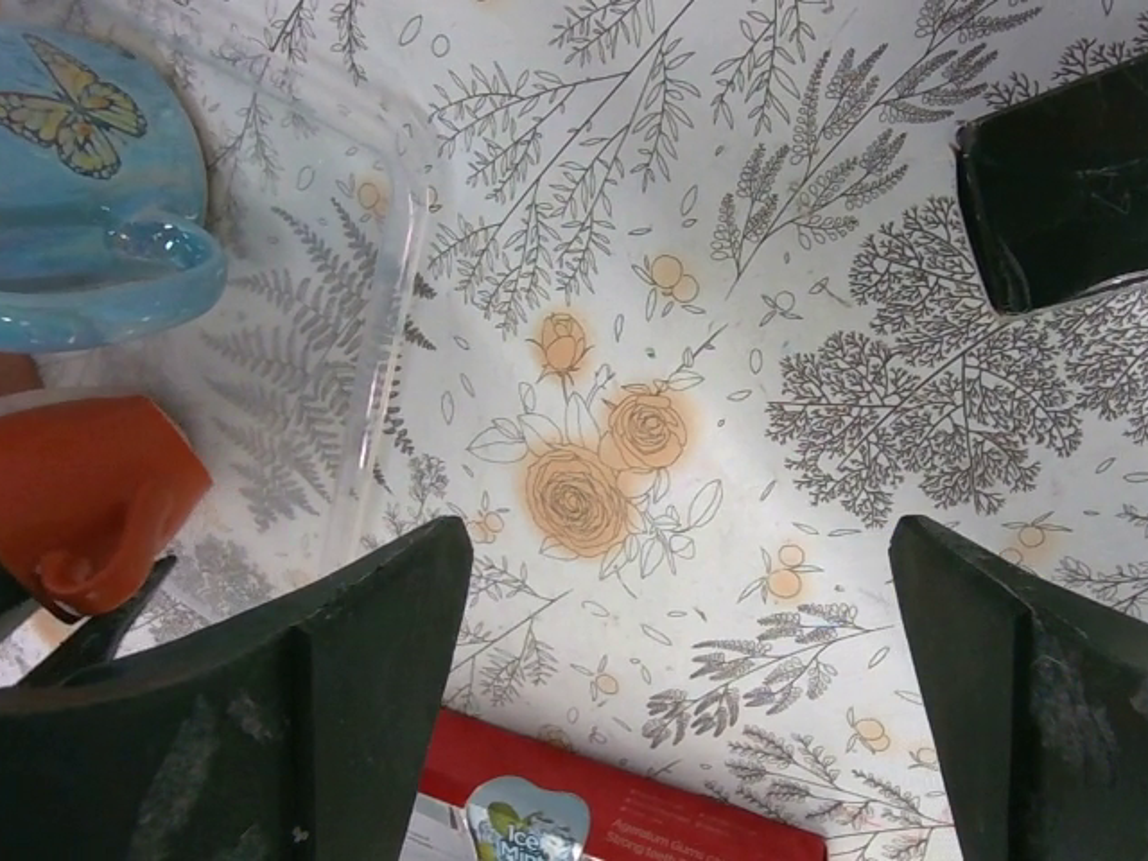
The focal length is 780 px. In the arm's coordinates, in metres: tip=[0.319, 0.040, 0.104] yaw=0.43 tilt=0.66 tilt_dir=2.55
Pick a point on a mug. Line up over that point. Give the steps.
Mug: pixel (69, 494)
Spot straight below the gripper: (802, 406)
Error right in the image ≈ -0.184 m
Error up in the image ≈ -0.017 m
Image right, in the arm's axes = (cos(yaw), sin(yaw)) = (cos(0.43), sin(0.43)) = (0.909, 0.417)
Image up, in the arm's axes = (-sin(yaw), cos(yaw)) = (-0.417, 0.909)
Move = error right × image right + error up × image up = -0.184 × (0.909, 0.417) + (-0.017) × (-0.417, 0.909) = (-0.160, -0.092) m
Target = tip + move = (0.319, 0.040) + (-0.160, -0.092) = (0.159, -0.052) m
Distance to move = √((-0.160)² + (-0.092)²) = 0.185 m
Lined up already (within 0.02 m)? 0.185 ≥ 0.02, so no
